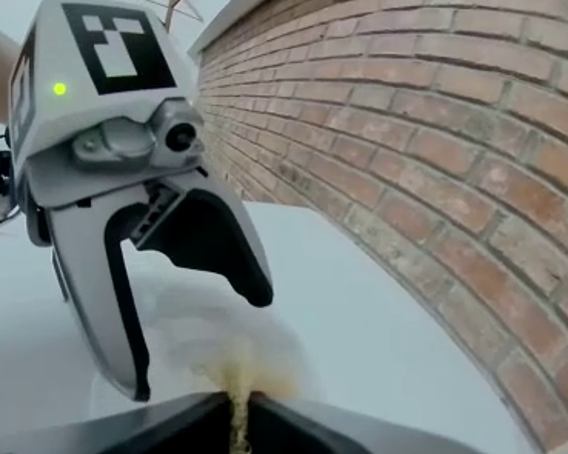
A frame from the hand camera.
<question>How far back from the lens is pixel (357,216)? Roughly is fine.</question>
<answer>49cm.</answer>
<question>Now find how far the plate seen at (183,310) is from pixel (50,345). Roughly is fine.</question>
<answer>12cm.</answer>
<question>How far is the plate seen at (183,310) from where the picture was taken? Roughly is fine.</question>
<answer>19cm.</answer>
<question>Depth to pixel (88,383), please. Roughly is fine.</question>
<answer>10cm.</answer>
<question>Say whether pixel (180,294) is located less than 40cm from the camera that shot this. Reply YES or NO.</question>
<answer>YES.</answer>
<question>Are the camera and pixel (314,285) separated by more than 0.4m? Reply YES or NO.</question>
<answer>NO.</answer>
